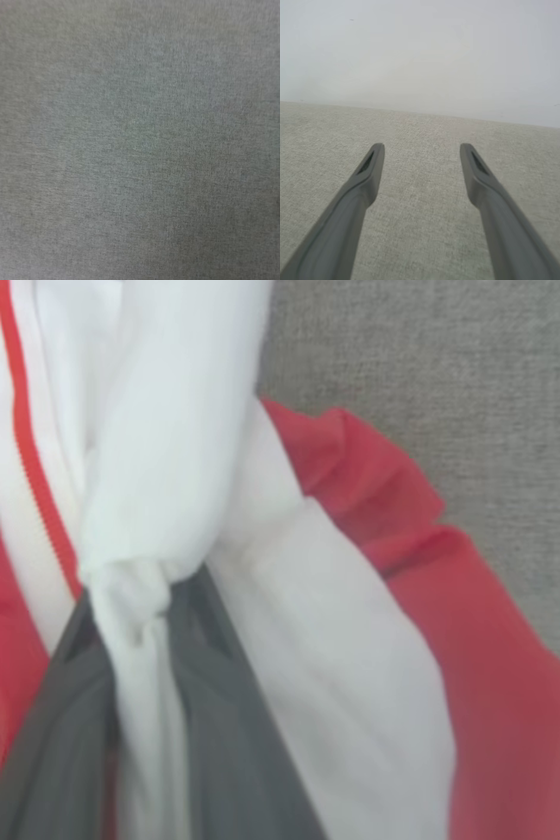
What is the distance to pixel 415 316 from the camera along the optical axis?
165 millimetres

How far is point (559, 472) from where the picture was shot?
0.16 meters

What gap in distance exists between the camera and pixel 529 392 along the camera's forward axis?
0.536 feet

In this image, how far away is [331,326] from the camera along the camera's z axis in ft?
0.55

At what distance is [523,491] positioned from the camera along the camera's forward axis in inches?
6.52

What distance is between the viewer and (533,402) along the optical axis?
16.3 centimetres

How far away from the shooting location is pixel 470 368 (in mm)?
164

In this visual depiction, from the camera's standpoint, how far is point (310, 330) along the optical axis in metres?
0.17
